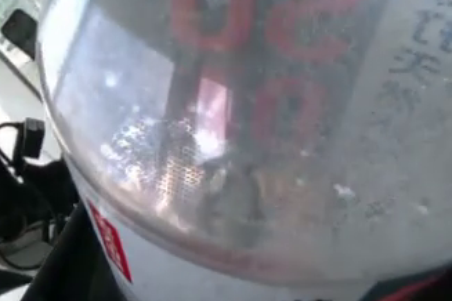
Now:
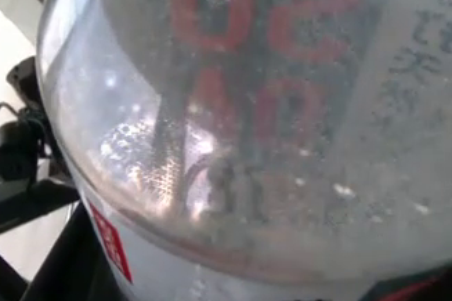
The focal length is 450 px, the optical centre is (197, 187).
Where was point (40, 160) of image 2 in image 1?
out of view
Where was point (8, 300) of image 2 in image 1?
out of view
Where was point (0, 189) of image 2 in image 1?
out of view
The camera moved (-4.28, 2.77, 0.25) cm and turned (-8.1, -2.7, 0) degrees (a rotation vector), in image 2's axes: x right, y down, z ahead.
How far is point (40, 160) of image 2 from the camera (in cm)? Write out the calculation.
In image 1: out of view, so can't triangulate
Estimated depth ≈ 60.6 cm
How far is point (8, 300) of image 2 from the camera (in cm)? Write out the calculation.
In image 1: out of view, so can't triangulate
Estimated depth ≈ 29.8 cm
